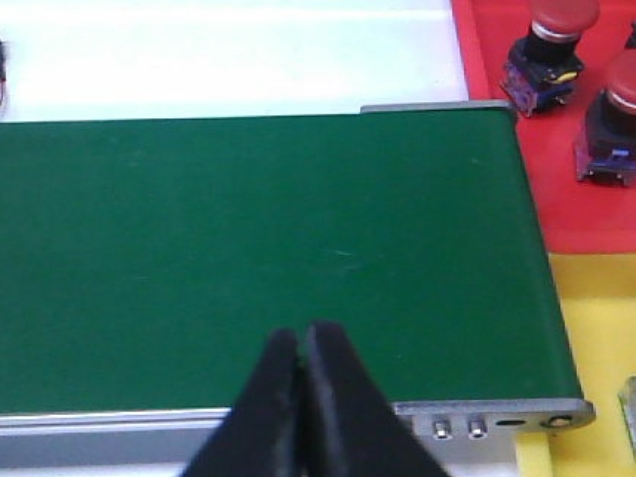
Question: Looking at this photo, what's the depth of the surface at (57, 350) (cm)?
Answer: Approx. 30.4 centimeters.

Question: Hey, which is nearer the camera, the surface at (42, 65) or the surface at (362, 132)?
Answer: The surface at (362, 132).

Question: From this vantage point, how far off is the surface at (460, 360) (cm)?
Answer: Approx. 30.3 centimeters.

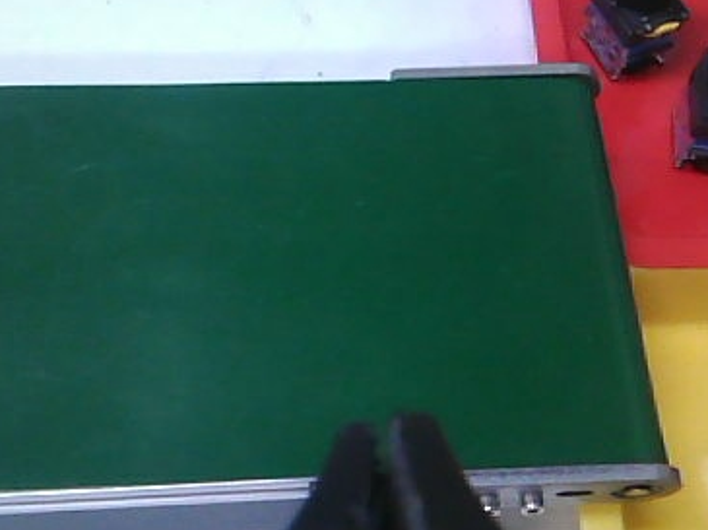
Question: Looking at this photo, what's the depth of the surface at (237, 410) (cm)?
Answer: Approx. 30.0 centimeters.

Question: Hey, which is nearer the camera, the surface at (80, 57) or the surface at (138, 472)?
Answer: The surface at (138, 472).

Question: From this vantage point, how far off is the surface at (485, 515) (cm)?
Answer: Approx. 9.0 centimeters.

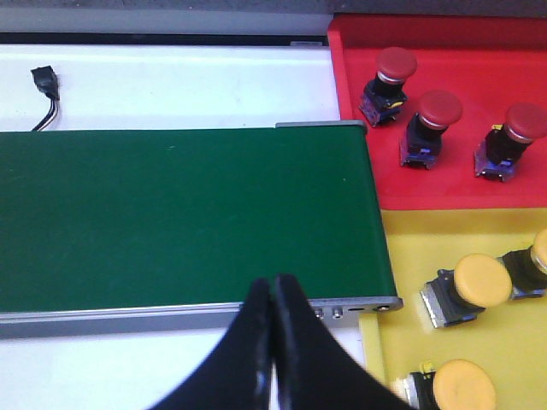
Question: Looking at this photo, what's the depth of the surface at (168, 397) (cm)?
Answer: Approx. 6.4 centimeters.

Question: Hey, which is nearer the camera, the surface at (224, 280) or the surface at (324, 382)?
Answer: The surface at (324, 382).

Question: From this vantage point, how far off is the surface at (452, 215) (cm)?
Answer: Approx. 37.3 centimeters.

